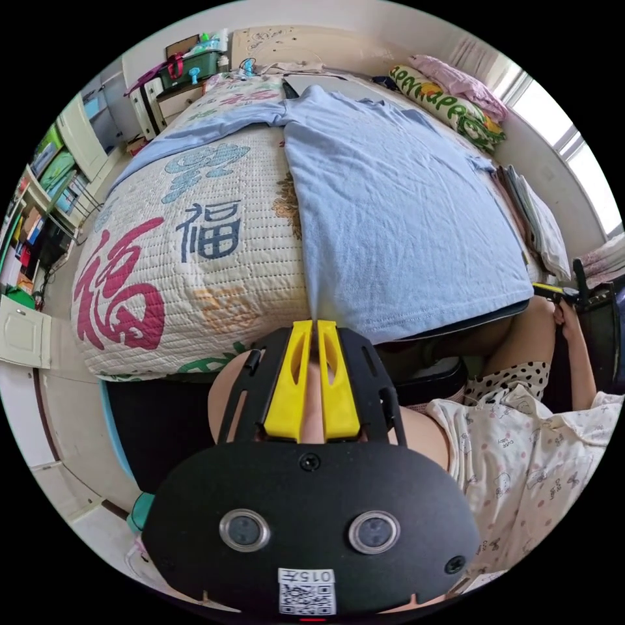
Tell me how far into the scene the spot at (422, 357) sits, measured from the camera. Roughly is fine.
About 1.06 metres
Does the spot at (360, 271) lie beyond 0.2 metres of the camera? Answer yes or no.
Yes
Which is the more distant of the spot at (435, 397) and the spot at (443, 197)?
The spot at (435, 397)
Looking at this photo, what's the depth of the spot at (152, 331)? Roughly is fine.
About 0.26 metres
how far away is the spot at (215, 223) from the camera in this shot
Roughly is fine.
About 0.28 metres
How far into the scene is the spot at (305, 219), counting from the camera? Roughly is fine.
About 0.28 metres
